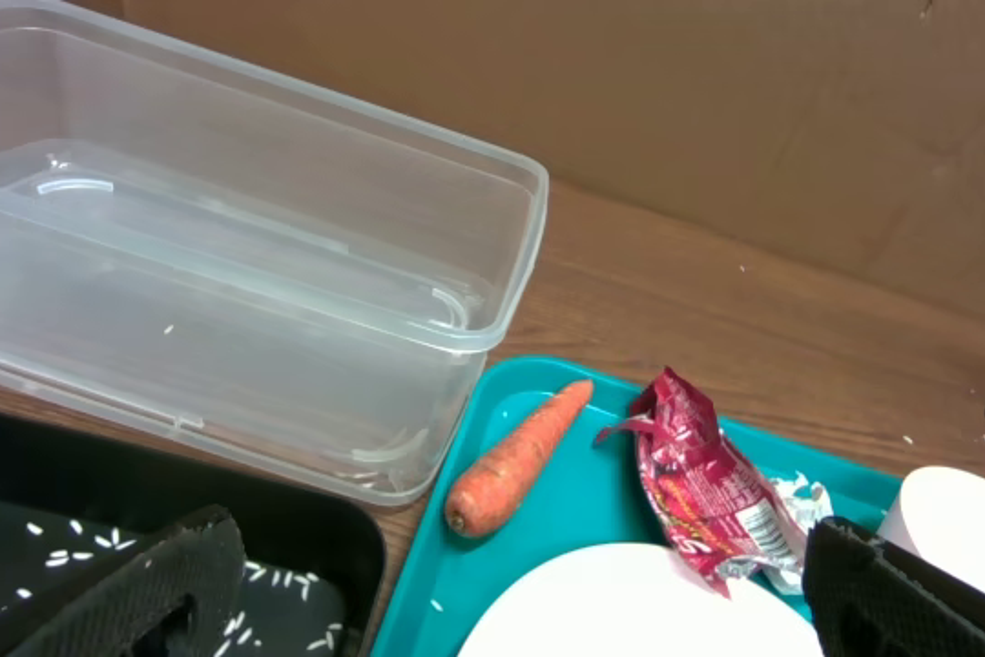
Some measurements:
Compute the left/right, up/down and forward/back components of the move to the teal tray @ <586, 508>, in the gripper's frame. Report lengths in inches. The hand-frame displacement from the fingertips to the teal tray @ <586, 508> is 1.2 inches right, 5.4 inches down and 6.2 inches forward.
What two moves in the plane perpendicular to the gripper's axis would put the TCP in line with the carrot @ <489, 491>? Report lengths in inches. The alignment correction needed for the carrot @ <489, 491> in the gripper frame is 0.6 inches left and 3.9 inches down.
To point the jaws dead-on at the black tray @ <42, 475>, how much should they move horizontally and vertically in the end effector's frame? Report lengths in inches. It's 6.9 inches left and 2.7 inches down in the gripper's frame.
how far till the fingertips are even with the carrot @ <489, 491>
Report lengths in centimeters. Looks like 12.5 centimeters.
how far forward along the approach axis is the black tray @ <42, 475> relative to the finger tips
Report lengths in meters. That'd be 0.098 meters.
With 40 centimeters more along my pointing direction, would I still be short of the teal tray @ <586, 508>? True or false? False.
